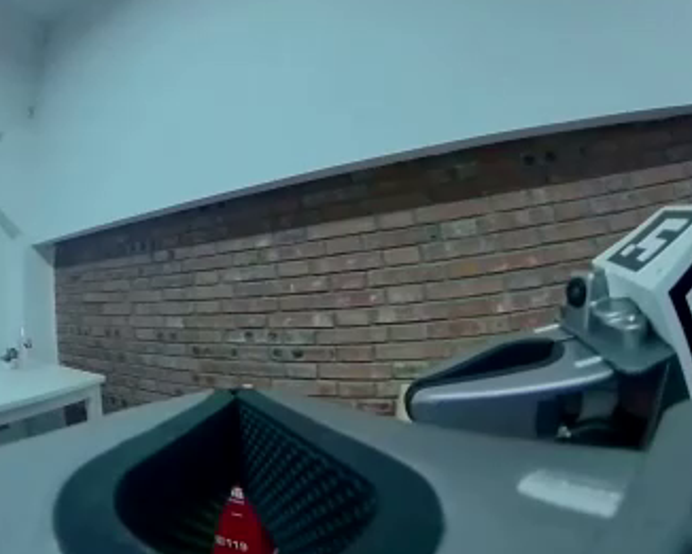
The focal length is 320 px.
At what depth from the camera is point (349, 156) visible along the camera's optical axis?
0.922m

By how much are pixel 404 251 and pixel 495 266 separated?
0.274 m

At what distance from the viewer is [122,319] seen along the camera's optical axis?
48.24 inches

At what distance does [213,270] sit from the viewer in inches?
45.06

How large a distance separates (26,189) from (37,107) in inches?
22.84

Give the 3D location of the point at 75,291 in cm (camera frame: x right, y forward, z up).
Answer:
(-138.9, 128.2, -12.1)

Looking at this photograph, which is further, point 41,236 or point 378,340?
point 41,236

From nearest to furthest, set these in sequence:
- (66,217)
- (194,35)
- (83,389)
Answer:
(83,389), (194,35), (66,217)

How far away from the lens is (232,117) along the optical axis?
3.180ft

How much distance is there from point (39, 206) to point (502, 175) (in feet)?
6.924

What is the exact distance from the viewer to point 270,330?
1109mm

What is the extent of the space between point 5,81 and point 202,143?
5.248ft

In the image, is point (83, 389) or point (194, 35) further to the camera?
point (194, 35)

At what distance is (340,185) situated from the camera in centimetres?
106.5

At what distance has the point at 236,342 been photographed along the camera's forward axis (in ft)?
3.703

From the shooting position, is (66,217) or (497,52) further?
(66,217)

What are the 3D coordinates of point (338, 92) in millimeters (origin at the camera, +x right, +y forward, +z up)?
(8, 916, 561)

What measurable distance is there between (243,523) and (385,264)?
0.968 meters

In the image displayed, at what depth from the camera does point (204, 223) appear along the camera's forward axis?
1.148m

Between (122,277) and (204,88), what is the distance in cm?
93.3

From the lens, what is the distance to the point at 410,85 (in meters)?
0.885

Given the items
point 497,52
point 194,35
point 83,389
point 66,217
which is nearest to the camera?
point 497,52

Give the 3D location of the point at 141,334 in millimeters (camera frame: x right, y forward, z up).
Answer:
(-869, 1204, -281)
